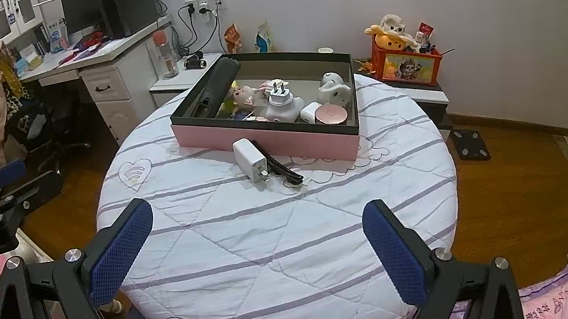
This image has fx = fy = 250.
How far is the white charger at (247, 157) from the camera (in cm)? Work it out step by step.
True size ≈ 6.5 cm
Endpoints: (234, 142), (266, 178)
Size in pixels = sqrt((266 - 234)^2 + (178 - 142)^2) = 48 px
Distance from the camera = focal length * true size / size in pixels = 250 * 6.5 / 48 = 33.9 cm
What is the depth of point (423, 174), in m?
0.282
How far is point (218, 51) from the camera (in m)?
1.420
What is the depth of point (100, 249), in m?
0.068
